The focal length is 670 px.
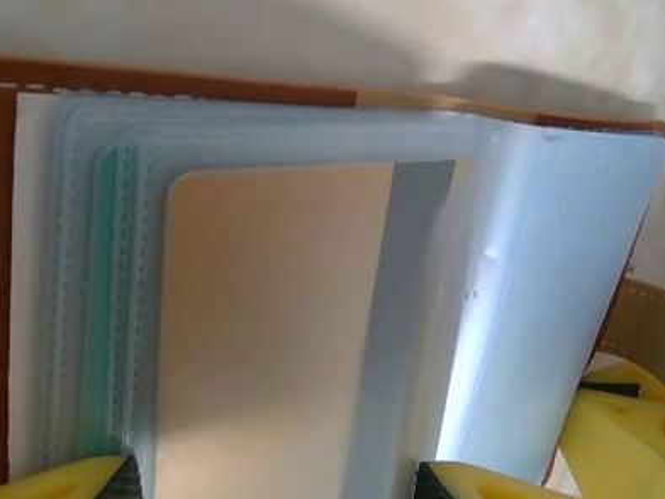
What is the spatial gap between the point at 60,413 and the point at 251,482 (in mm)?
34

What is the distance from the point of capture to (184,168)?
8.0 cm

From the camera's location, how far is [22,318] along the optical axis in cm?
7.8

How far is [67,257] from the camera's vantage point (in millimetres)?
77

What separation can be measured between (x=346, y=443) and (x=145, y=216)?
0.188 feet

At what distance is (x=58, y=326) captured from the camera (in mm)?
80

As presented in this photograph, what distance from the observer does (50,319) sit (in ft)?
0.26

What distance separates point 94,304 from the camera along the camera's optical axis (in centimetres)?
8.0

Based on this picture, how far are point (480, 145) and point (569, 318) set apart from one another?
0.186 ft

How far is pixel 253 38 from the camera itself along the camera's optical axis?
0.298ft

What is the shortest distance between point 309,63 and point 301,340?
4.1cm

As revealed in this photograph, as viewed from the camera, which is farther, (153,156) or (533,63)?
(533,63)

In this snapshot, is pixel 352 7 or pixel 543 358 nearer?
pixel 352 7

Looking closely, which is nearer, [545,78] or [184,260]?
[184,260]

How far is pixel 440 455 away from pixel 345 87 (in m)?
0.08

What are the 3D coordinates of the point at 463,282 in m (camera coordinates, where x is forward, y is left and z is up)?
(0.123, -0.023, -0.006)

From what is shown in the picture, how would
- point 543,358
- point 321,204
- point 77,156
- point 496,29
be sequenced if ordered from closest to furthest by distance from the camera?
point 77,156
point 321,204
point 496,29
point 543,358

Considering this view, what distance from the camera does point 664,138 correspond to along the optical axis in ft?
0.50

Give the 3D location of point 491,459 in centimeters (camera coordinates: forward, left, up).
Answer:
(15.1, -3.5, -4.6)

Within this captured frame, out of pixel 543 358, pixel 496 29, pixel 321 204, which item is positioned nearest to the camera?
pixel 321 204

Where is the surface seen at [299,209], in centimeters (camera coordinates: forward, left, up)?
(9.2, 0.5, 0.5)

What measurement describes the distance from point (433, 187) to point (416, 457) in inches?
2.15

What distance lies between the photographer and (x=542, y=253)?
135 millimetres
